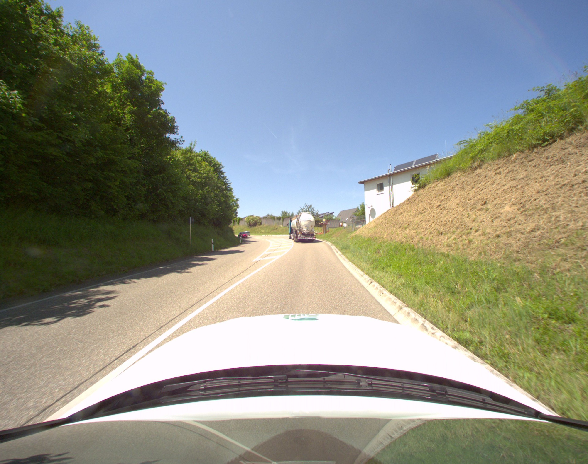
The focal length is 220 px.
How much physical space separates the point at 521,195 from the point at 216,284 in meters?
8.58

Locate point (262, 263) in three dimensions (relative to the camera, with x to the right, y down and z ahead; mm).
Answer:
(-1787, 1621, 10957)

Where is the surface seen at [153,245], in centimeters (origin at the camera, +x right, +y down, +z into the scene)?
(-879, 89, 1338)

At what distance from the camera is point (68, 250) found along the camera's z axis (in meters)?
8.36

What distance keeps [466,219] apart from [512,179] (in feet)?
5.24

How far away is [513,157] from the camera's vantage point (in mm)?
7202

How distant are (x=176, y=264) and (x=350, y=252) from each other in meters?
9.15

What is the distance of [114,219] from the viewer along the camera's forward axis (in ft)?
38.9

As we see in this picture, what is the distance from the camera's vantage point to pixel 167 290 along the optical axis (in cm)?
597

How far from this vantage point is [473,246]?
5.43m

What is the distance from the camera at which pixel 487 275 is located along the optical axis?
12.9 feet

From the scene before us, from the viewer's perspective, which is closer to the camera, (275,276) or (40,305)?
(40,305)

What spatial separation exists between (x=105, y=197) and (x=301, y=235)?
19261mm

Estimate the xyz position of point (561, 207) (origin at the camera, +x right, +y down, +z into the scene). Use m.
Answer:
(5.21, -0.45, 4.35)

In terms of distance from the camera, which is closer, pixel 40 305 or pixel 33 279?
pixel 40 305

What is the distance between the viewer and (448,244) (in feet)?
20.4

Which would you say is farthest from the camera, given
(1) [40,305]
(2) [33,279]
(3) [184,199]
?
(3) [184,199]

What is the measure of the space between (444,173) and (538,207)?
6.53 meters

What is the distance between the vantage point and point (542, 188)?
516cm

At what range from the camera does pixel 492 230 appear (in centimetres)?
538

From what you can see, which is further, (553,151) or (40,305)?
(553,151)

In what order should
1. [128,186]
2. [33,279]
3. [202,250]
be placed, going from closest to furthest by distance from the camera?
[33,279] < [128,186] < [202,250]

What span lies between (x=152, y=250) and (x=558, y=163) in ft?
55.0
